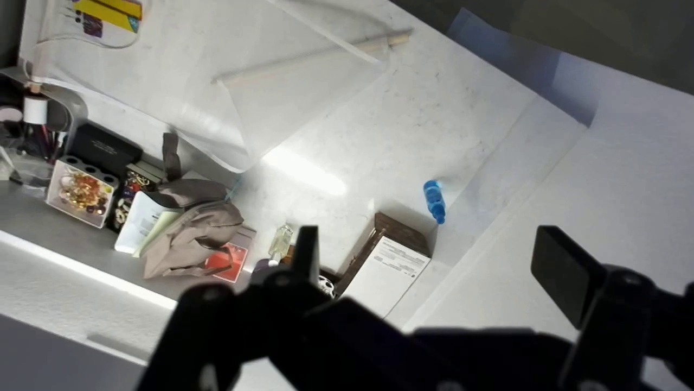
<question>Is pixel [623, 210] more remote from the camera than pixel [458, 152]? Format: JSON</question>
<answer>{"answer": false}</answer>
<question>From this vantage point, how far off is pixel [85, 28]? I need it in cm. Format: JSON</question>
<answer>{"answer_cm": 66.7}</answer>
<question>How far is pixel [592, 155] from where the picture was taken? I need it in cm. Format: JSON</question>
<answer>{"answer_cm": 53.1}</answer>
<question>Please determine how far apart pixel [317, 215] and pixel [85, 28] are. I need it in cm. Format: JSON</question>
<answer>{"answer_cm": 52.2}</answer>
<question>Is it pixel [471, 281] or pixel [317, 215] that's farther from the camera? Format: JSON</question>
<answer>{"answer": "pixel [317, 215]"}</answer>
<question>I'm wondering how far pixel [471, 281] is from pixel [592, 155]. I need it in cm. Format: JSON</question>
<answer>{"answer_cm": 26.1}</answer>
<question>What distance separates pixel [458, 152] from pixel [58, 24]? I need it in cm. Format: JSON</question>
<answer>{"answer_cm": 72.5}</answer>
